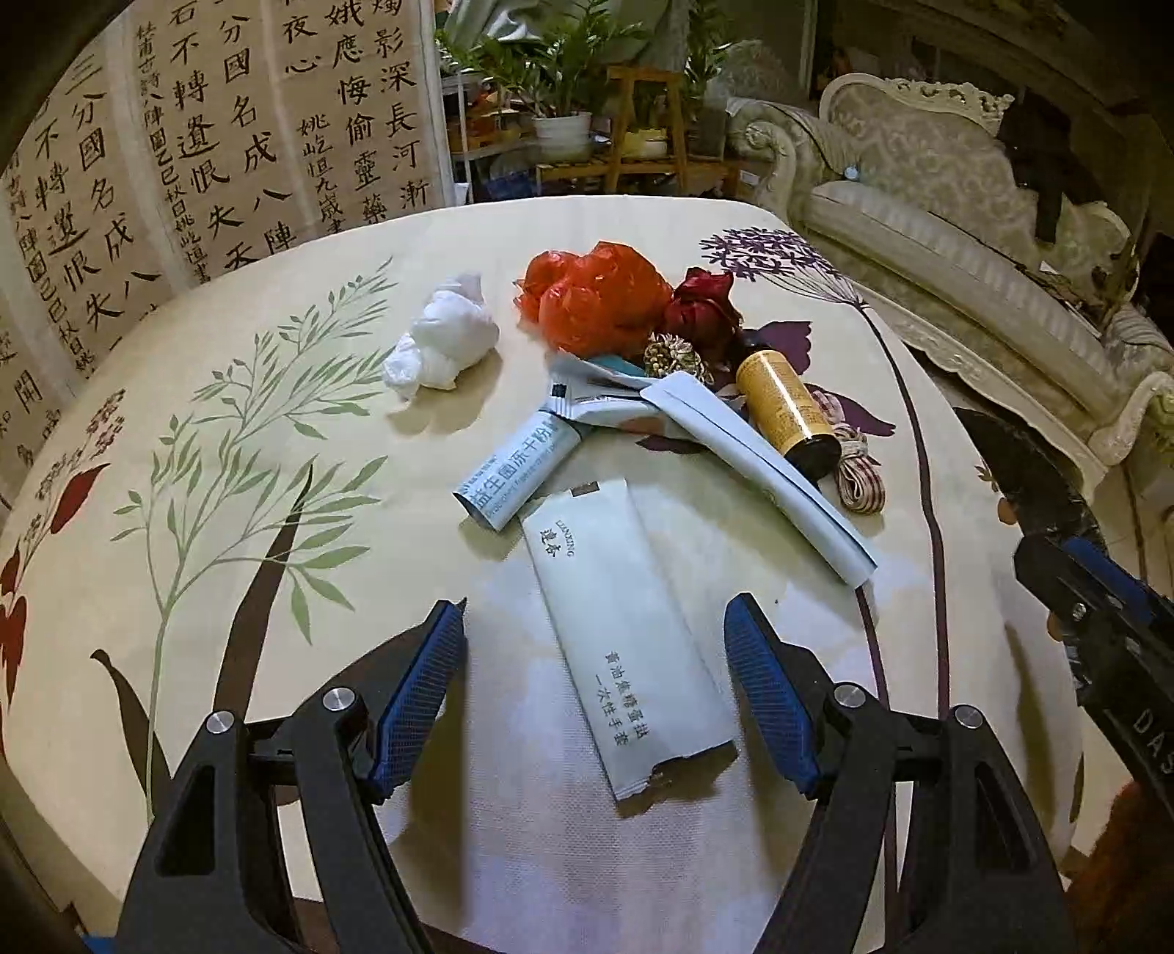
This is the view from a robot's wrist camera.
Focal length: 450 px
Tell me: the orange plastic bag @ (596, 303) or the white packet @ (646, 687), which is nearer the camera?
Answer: the white packet
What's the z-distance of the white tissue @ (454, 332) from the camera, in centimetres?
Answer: roughly 16.3 centimetres
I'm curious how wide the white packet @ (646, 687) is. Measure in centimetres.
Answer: roughly 3.3 centimetres
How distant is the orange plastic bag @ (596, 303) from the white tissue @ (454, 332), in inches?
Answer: roughly 2.2 inches
